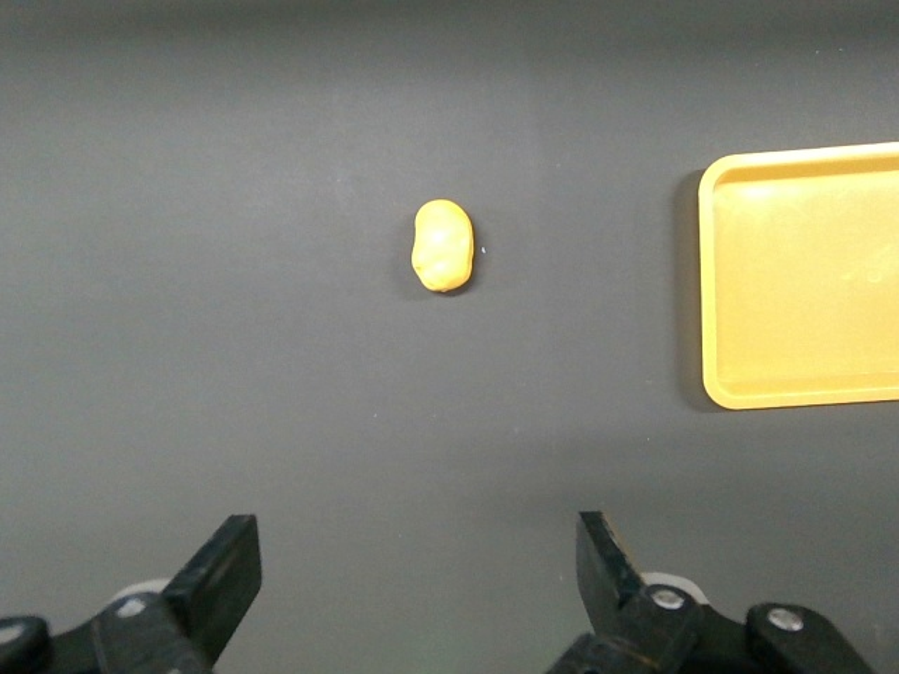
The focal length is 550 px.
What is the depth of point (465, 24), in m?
0.57
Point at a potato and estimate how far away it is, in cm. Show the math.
Pixel: (444, 246)
Endpoints: (442, 200), (442, 292)
Apparent size = 292 − 200 = 92 px
True size ≈ 9.6 cm
Distance = focal length × true size ÷ apparent size = 550 × 9.6 ÷ 92 = 57.4 cm
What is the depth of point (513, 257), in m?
0.60
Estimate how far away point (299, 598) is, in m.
0.65
